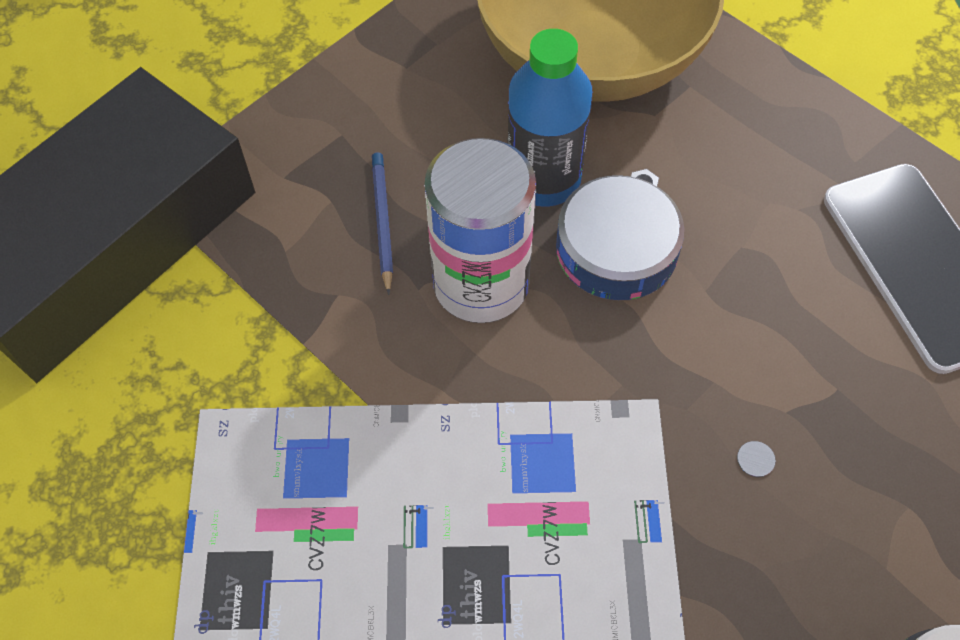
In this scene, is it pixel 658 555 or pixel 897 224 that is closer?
pixel 658 555

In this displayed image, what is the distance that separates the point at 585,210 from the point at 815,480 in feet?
0.75

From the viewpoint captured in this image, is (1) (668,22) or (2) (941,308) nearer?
(2) (941,308)

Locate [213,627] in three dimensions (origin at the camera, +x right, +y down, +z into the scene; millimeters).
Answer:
(-156, 180, 628)

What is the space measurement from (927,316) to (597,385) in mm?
227

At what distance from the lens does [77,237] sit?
0.68 metres

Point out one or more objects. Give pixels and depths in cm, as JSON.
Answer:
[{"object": "pencil", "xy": [382, 219], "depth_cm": 75.7}, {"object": "phone", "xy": [907, 255], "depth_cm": 73.9}]

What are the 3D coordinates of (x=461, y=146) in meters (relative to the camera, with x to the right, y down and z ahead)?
(-0.011, -0.104, 0.645)

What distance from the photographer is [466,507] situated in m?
0.66

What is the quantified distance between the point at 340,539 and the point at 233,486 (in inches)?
3.03

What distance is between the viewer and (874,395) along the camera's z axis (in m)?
0.70

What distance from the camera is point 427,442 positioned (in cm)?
68.4

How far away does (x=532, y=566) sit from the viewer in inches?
25.38

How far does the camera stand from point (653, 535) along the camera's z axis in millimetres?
653

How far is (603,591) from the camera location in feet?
2.09

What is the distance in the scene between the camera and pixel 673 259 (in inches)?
28.03

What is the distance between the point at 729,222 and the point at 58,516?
0.49 metres

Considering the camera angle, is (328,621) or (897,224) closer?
(328,621)
